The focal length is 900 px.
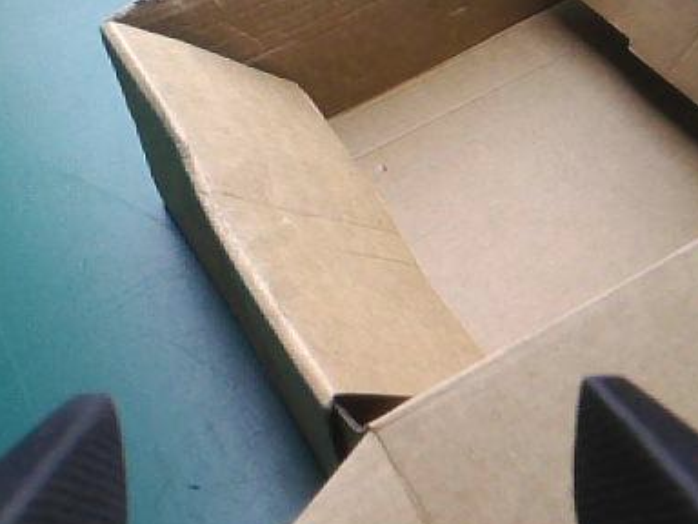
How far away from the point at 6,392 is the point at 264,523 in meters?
0.122

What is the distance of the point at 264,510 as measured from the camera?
0.331m

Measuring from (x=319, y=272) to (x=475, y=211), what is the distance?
5.11 inches

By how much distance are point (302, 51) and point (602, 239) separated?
0.154 meters

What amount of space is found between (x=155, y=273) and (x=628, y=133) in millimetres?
226

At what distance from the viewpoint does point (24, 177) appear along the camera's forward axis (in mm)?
435

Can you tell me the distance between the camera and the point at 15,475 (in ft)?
0.311

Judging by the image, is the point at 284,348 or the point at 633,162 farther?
the point at 633,162

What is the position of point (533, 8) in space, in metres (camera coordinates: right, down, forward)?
(0.095, -0.132, 0.462)

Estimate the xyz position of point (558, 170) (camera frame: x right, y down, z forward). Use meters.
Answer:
(0.096, -0.042, 0.410)

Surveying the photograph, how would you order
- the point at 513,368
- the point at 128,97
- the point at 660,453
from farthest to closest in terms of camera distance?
the point at 128,97, the point at 513,368, the point at 660,453

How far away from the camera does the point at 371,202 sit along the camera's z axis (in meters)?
0.376

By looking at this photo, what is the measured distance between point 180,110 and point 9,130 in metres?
0.185

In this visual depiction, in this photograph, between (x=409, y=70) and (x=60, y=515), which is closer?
(x=60, y=515)

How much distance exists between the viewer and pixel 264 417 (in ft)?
1.153

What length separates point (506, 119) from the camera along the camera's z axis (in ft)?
1.411

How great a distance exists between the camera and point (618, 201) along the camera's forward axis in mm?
398

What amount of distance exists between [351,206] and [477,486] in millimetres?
149

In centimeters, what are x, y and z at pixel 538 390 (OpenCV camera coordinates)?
(5.1, 3.4, 24.4)

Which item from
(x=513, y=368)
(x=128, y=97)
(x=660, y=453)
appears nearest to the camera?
(x=660, y=453)

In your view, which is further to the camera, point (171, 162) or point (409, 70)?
point (409, 70)

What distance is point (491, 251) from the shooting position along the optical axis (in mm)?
387

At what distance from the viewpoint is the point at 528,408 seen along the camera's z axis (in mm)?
241
